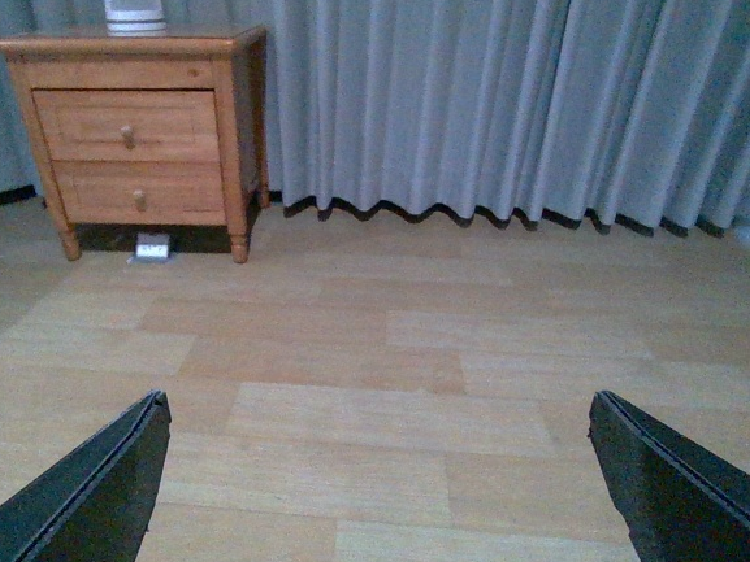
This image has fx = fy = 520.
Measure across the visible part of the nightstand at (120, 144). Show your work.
Actual size: about 55.2 cm
Edge pixels: (31, 144), (264, 144)
Apparent size = 264 - 31 = 233 px
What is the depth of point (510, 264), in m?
1.300
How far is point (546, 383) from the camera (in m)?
0.934
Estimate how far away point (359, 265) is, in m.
1.290
